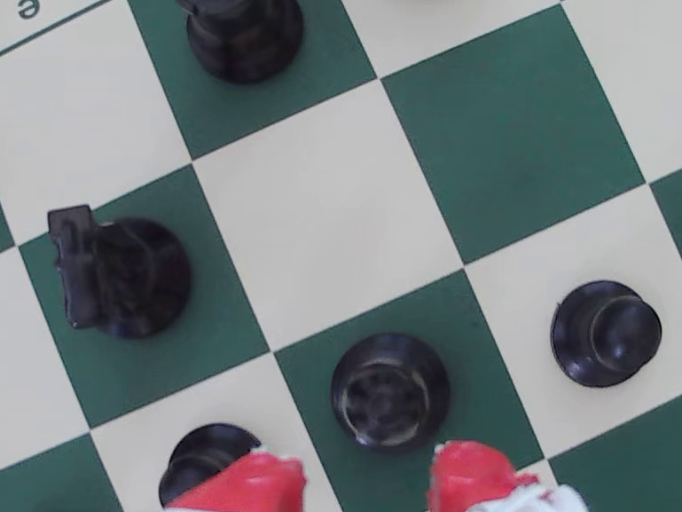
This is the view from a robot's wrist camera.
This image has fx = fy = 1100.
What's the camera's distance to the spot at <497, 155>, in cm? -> 19
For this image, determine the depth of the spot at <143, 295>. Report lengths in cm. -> 18
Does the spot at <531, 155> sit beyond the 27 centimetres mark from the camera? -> No
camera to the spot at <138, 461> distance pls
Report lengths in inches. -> 8
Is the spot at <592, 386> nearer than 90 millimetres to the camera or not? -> No
